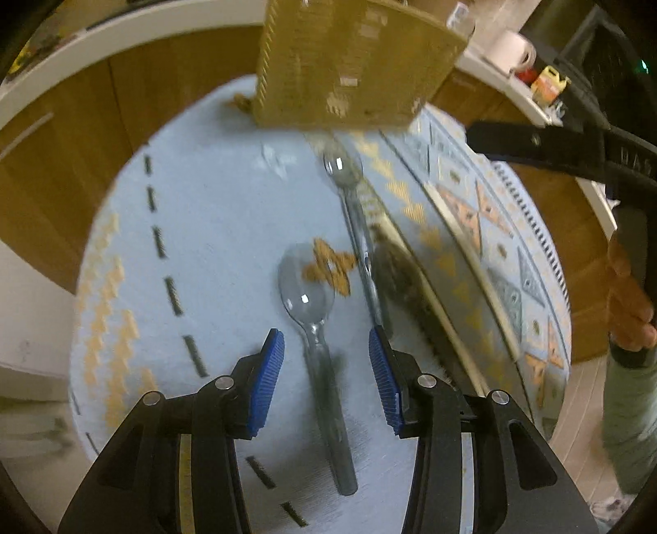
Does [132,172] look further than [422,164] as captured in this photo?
No

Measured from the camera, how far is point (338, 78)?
0.549ft

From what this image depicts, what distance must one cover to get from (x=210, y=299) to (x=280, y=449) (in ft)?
0.33

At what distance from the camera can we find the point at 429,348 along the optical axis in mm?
167

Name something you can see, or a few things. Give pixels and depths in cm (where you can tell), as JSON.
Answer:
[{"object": "blue patterned cloth", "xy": [213, 229], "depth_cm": 15.6}, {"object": "beige utensil basket", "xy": [348, 61], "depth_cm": 15.1}, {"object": "clear plastic spoon", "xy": [354, 212]}]

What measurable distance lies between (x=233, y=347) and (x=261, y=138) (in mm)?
173

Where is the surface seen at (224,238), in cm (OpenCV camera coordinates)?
(-6.9, -2.3, 15.6)

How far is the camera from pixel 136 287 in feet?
0.42

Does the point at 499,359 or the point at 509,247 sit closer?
the point at 499,359

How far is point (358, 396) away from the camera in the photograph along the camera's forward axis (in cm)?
14.3

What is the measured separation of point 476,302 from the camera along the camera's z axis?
194 millimetres

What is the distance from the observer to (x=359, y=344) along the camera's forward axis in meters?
0.15

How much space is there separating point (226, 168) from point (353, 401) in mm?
191

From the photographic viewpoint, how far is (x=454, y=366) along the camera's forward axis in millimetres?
167

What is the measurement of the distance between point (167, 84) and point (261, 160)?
0.26 meters

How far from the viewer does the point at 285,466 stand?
0.12 m

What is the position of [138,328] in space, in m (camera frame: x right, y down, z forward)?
(-0.117, 0.035, 0.120)
